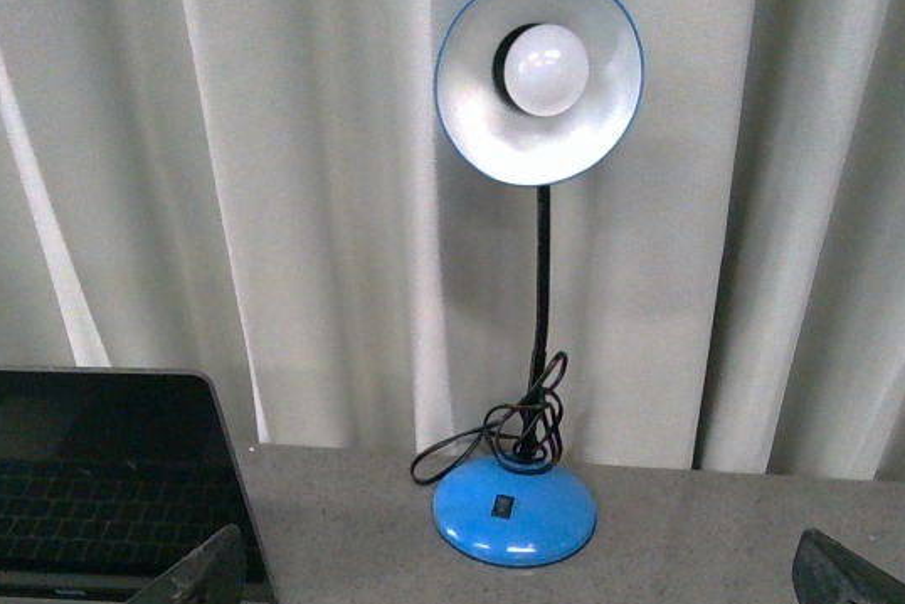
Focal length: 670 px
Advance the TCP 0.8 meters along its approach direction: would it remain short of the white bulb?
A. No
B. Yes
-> A
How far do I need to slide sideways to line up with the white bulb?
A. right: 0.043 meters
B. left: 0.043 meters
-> A
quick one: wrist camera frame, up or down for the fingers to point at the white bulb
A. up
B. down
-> A
